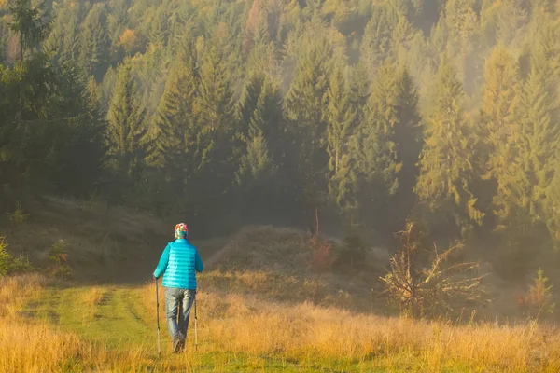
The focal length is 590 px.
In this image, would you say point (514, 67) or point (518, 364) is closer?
point (518, 364)

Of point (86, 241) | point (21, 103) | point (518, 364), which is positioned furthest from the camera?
point (86, 241)

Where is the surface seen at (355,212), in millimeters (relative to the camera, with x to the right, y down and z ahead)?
(7380, 2521, 57875)

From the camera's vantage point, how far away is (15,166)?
31.1 meters

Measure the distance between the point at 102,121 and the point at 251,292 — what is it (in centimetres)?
2243

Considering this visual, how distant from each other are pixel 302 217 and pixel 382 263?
14.4 metres

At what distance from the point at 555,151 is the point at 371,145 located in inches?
706

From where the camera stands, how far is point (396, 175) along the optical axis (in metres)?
64.1

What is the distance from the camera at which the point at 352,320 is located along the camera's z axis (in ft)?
60.3

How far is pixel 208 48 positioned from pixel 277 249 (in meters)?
29.3

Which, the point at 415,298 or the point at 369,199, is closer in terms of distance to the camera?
the point at 415,298

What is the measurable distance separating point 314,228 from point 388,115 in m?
19.7

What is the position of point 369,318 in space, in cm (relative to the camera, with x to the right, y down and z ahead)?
(309, 458, 2045)

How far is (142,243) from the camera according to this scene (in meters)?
43.3

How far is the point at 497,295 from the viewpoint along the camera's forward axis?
47.3 metres

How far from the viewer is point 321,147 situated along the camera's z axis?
64750mm

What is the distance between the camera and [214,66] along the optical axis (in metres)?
62.7

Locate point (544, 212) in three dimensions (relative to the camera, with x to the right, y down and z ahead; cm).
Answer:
(2464, 239, 5488)

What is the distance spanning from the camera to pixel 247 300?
74.3 feet

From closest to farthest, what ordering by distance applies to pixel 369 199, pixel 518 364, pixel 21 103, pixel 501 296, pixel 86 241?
pixel 518 364, pixel 21 103, pixel 86 241, pixel 501 296, pixel 369 199

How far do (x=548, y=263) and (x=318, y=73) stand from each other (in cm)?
3279

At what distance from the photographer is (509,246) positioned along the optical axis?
173ft

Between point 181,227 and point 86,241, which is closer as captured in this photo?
point 181,227
